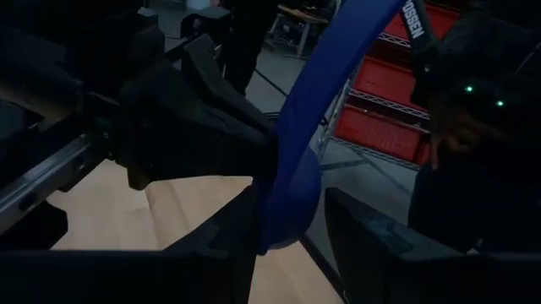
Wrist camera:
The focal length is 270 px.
1. Is the blue cup at column 295, row 160 less than 0.034 metres from where the fingers end?
yes
